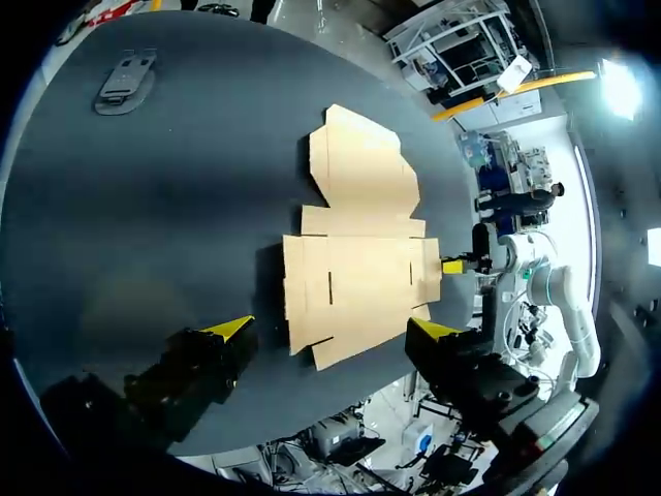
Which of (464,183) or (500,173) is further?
(500,173)

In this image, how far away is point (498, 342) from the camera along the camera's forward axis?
1.10 metres

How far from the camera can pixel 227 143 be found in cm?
21.3

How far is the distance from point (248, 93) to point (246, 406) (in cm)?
40.3

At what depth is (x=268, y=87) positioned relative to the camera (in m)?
0.25

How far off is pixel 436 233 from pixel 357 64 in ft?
6.58

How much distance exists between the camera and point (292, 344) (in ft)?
0.79

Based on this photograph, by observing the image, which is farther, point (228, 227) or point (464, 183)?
point (464, 183)

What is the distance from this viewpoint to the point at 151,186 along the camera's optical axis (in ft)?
0.53

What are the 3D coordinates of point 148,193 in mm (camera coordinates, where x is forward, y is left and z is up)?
(158, 186, 49)

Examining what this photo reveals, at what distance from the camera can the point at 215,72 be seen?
19.7 centimetres

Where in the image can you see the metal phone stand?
(125, 84)

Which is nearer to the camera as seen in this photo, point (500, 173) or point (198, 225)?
point (198, 225)

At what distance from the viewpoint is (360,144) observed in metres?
0.34

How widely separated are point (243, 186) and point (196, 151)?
70 millimetres

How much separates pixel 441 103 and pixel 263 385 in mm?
4045

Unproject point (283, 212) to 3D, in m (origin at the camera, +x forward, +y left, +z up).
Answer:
(0.253, 0.058, 0.036)

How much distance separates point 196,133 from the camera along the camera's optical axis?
0.19m
